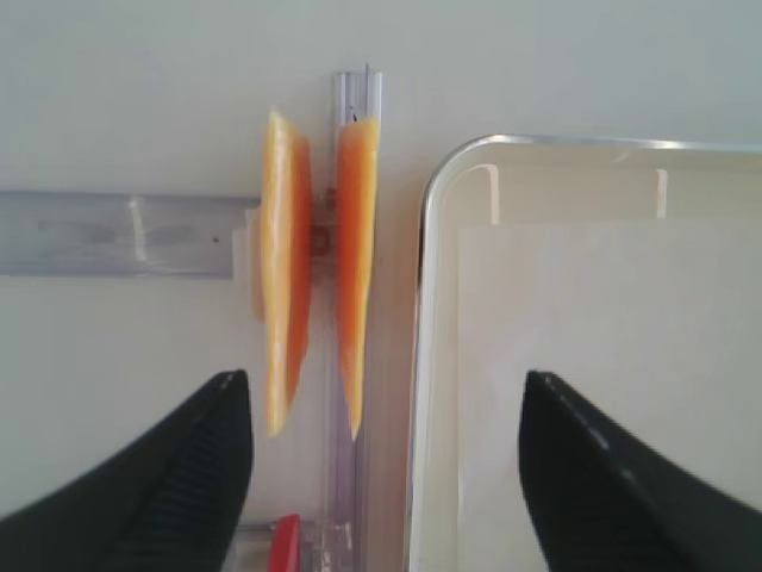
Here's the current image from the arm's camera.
### Q: how far are the fingertips from the cheese located at (286, 269)? Don't use digits.
five centimetres

### Sideways adjustment for the tray located at (573, 149)? Don't use digits.
right by eight centimetres

### Looking down the gripper's axis, how far ahead of the tips is the tray located at (573, 149)? Don't use digits.
thirteen centimetres

### Homework: given the wrist camera view, must the robot's hand move up or down to point directly at the tray located at (573, 149)?
up

